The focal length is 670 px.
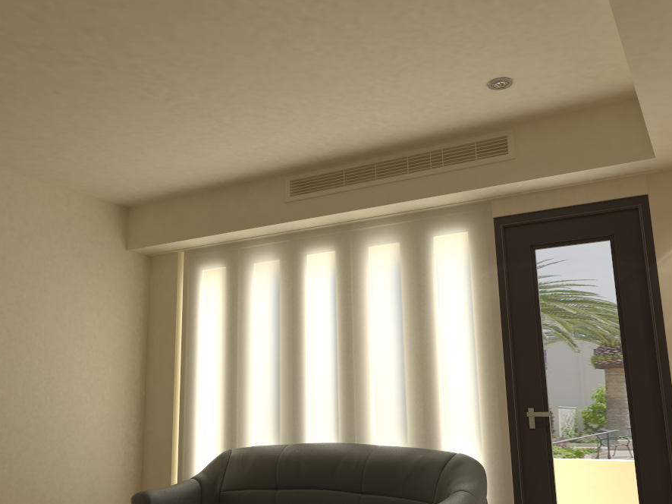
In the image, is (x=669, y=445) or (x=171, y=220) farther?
(x=171, y=220)

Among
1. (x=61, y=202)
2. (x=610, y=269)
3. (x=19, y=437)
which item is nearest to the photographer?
(x=610, y=269)

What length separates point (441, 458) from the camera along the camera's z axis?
4.35m

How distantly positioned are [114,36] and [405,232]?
2550 mm

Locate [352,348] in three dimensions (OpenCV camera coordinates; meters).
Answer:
(0.12, 0.74, 5.13)

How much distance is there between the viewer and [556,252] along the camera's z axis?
4.57m

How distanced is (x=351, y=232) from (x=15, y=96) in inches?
99.7

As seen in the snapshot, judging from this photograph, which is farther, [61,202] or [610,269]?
[61,202]

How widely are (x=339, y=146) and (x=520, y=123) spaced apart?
1.26 meters

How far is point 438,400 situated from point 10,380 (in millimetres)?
3143

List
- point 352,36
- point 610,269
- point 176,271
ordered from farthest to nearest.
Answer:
point 176,271, point 610,269, point 352,36

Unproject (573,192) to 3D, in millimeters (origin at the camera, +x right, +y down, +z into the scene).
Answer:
(1598, -400, 4509)

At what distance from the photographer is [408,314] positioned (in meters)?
4.95

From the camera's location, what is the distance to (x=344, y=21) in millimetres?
3243

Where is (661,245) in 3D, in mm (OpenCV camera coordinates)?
(2037, -40, 4200)

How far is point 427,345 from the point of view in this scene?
4.83 metres

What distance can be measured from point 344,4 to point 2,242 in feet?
11.1

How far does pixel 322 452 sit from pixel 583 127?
9.15 ft

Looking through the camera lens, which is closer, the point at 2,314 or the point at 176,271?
the point at 2,314

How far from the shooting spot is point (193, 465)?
5678 mm

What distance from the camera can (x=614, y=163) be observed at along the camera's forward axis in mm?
4140

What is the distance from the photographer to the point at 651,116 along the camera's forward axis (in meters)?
3.43

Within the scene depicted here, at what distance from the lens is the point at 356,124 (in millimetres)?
4442
